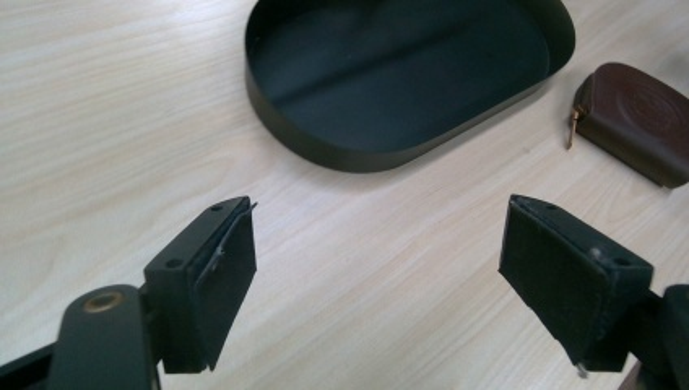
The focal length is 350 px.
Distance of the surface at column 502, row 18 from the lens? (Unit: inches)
About 13.1 inches.
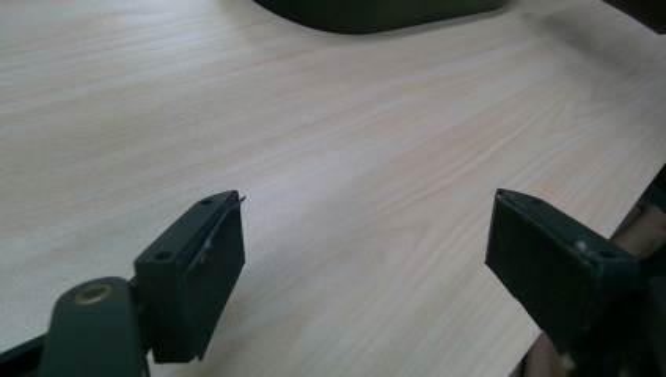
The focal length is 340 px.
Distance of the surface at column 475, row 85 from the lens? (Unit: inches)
About 9.3 inches.
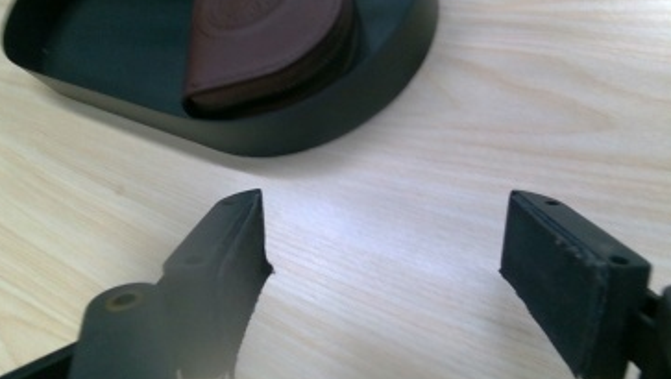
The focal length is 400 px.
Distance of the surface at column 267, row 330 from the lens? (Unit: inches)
About 5.9 inches.
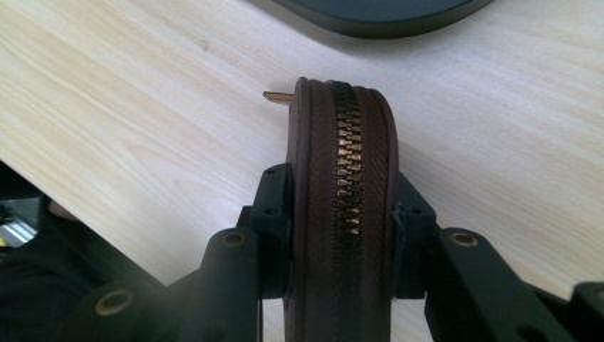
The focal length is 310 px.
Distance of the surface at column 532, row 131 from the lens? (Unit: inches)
About 5.3 inches.
